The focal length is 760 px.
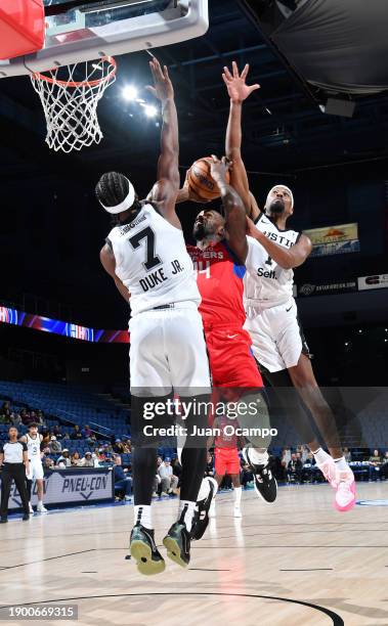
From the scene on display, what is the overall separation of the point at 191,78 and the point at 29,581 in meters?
13.4

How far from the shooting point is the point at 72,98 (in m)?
7.37

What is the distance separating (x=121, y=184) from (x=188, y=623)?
10.7 ft

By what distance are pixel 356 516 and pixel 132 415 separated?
32.3ft

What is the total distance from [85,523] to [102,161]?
34.6ft

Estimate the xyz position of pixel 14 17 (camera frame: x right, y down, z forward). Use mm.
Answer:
(-1006, -1659, 4289)

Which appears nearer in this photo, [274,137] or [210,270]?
[210,270]

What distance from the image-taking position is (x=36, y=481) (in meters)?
15.1

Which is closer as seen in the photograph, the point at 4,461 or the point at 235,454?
the point at 235,454

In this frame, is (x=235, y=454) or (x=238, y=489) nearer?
(x=235, y=454)

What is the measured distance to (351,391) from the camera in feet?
54.3

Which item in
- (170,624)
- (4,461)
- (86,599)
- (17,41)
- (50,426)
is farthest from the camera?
(50,426)

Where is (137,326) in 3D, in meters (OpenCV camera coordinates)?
(-0.31, 0.08, 4.20)

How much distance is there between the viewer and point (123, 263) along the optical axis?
4.24 meters

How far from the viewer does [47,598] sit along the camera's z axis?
663 cm

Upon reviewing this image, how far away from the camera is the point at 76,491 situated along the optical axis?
16.8 meters

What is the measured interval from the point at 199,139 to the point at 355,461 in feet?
39.8

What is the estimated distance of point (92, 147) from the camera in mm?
19938

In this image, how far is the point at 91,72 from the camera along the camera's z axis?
8625 mm

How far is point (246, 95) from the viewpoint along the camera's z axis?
485 cm

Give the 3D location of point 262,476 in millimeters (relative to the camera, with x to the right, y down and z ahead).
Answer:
(465, 1107, 5176)

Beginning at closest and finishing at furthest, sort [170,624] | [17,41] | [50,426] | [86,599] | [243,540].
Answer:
1. [17,41]
2. [170,624]
3. [86,599]
4. [243,540]
5. [50,426]

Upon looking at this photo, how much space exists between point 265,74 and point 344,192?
783 cm
